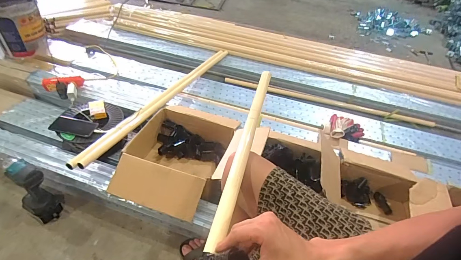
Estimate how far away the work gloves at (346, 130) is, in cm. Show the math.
Edges: (329, 124), (364, 135)
True span ≈ 17.3 cm
Span in pixels = √((364 − 329)² + (135 − 124)²) = 37 px
Focal length ≈ 280 px
Depth = focal length × true span / span in pixels = 280 × 17.3 / 37 = 130.9 cm
